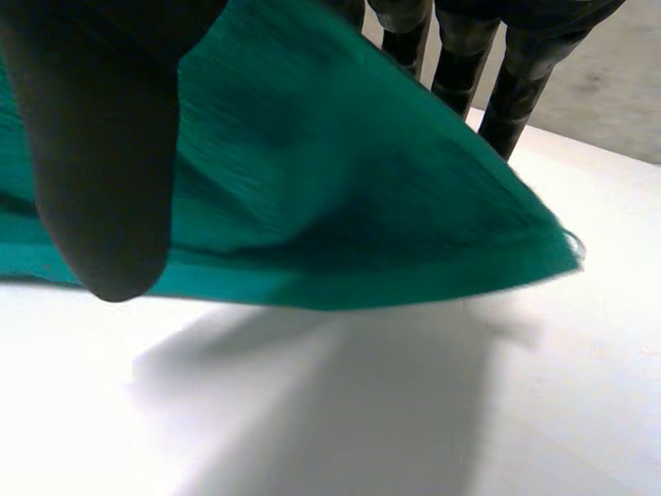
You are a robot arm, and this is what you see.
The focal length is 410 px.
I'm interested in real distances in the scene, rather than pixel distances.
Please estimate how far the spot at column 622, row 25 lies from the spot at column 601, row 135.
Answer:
Estimated: 132 mm.
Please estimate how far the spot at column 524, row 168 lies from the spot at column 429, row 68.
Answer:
Estimated: 274 mm.
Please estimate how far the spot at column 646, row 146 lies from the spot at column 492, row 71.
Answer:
Estimated: 224 mm.
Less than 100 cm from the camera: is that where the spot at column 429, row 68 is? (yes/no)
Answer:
Yes.
